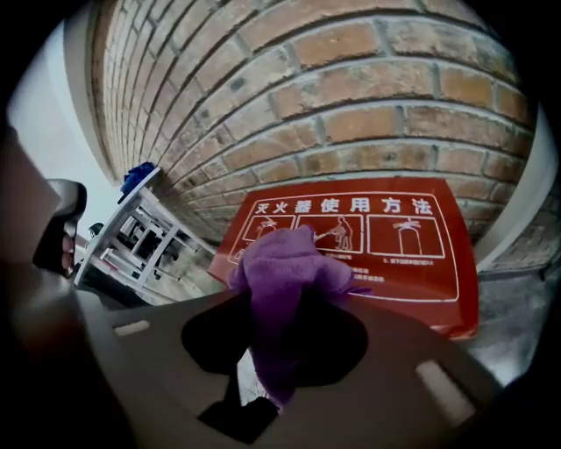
- Is the point at 363,199 in excess of 10cm from the lens? Reply YES or NO.
- YES
- Is the point at 285,187 in excess of 17cm from the lens? Reply YES or NO.
- YES
- Is the point at 225,110 in excess of 15cm from the lens? Reply YES or NO.
- YES
- Is the point at 195,205 in excess of 150cm from the lens? Reply YES or NO.
- NO
- Is the point at 337,225 in excess of 33cm from the lens? Reply YES or NO.
- NO
- Is the point at 341,244 in excess of 30cm from the lens? Reply YES or NO.
- NO
- Where along the depth axis is the point at 206,287, counting from the camera?
- 88.2cm
- Distance between the point at 341,244 and the point at 206,287 please
- 108.2cm
